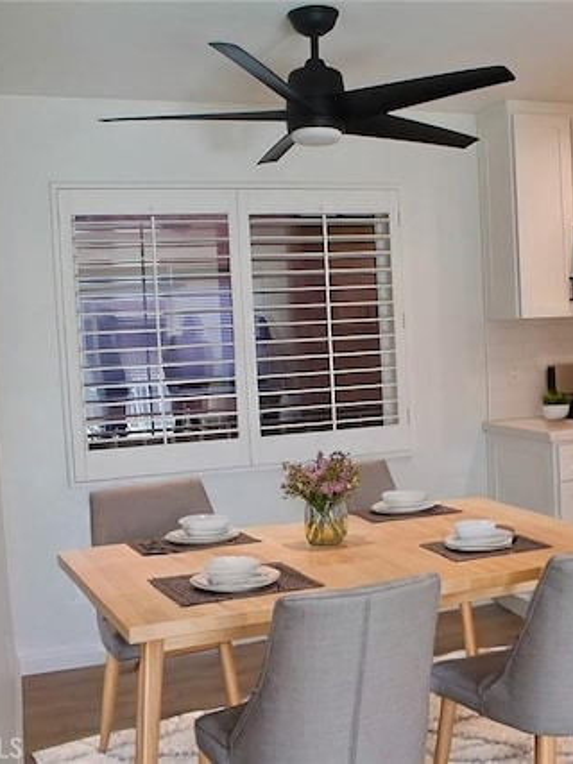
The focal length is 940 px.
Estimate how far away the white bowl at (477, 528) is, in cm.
276.6
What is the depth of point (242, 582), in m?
2.416
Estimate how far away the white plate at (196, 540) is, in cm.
299.2
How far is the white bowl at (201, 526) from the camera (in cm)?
301.4
